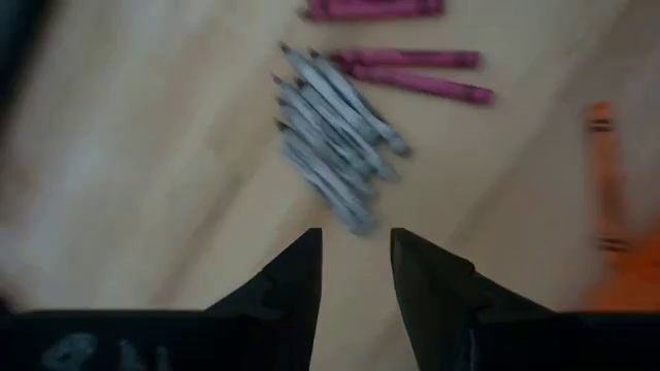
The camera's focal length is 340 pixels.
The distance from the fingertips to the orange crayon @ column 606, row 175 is 6 inches.
